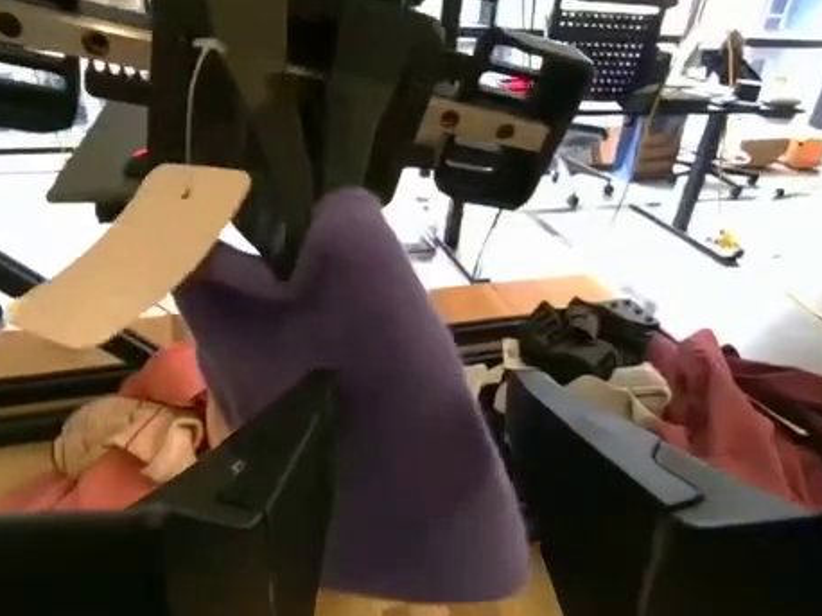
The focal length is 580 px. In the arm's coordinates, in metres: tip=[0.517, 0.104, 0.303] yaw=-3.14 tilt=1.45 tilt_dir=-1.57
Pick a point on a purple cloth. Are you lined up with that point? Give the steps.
Purple cloth: at (386, 365)
Spot straight below the gripper: (435, 390)
Error right in the picture: about -0.009 m
Error up in the picture: about 0.002 m
Picture right, in the arm's axes = (cos(yaw), sin(yaw)) = (cos(-3.14), sin(-3.14)) = (-1.000, -0.002)
Picture up, in the arm's axes = (-sin(yaw), cos(yaw)) = (0.002, -1.000)
Move = error right * picture right + error up * picture up = -0.009 * (-1.000, -0.002) + 0.002 * (0.002, -1.000) = (0.009, -0.002) m
Goal = tip + move = (0.517, 0.104) + (0.009, -0.002) = (0.526, 0.102) m
Length of the move = sqrt(0.009^2 + (-0.002)^2) = 0.009 m
Lined up (within 0.02 m)? 0.009 < 0.02, so yes
